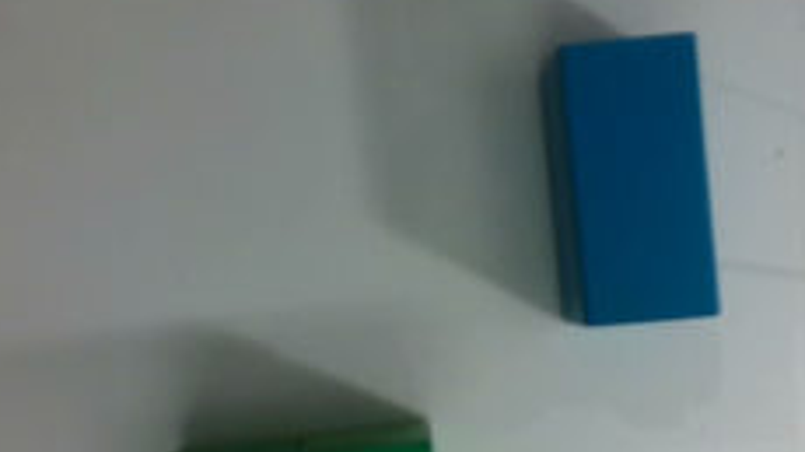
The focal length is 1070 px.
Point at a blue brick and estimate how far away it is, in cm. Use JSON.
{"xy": [638, 180], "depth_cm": 22.5}
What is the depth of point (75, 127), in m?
0.25
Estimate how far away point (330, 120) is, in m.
0.25
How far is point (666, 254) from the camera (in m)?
0.23
